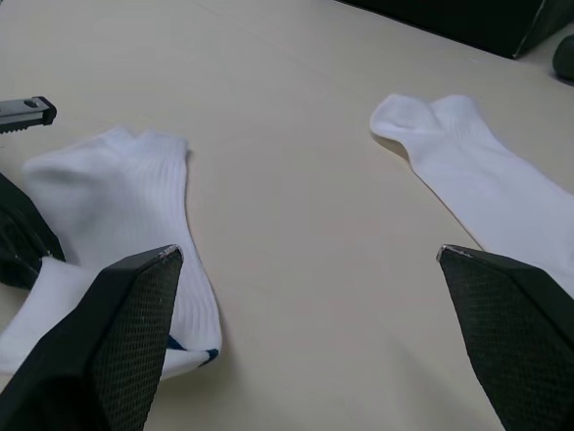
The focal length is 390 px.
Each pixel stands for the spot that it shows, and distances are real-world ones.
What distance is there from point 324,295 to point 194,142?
0.512 ft

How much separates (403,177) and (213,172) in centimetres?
13.2

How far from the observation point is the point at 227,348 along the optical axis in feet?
0.541

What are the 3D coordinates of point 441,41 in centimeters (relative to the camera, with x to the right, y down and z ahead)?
(19.1, -21.5, 47.2)

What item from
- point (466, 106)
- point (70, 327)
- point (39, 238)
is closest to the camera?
point (70, 327)

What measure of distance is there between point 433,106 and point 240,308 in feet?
0.779

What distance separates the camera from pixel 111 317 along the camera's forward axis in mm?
62

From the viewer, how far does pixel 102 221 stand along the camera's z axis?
0.214m

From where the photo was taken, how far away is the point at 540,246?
224 mm

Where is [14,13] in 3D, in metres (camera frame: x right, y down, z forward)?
(-0.331, -0.246, 0.455)

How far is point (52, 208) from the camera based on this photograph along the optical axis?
21.8 cm

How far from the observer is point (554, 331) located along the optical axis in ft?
0.202

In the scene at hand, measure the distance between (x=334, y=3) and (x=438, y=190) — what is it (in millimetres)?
418

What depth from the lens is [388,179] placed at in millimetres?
267

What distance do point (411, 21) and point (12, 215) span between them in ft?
1.683

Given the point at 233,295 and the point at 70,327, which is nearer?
the point at 70,327

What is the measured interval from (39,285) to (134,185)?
112mm

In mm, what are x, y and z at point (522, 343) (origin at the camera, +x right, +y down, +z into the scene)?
(43, 23, 69)

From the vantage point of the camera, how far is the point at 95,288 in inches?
2.74

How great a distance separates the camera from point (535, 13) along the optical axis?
0.389 meters

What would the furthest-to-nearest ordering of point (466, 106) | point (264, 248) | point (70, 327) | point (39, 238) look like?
point (466, 106)
point (264, 248)
point (39, 238)
point (70, 327)

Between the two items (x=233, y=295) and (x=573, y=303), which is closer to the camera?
(x=573, y=303)

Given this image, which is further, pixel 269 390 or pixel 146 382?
pixel 269 390
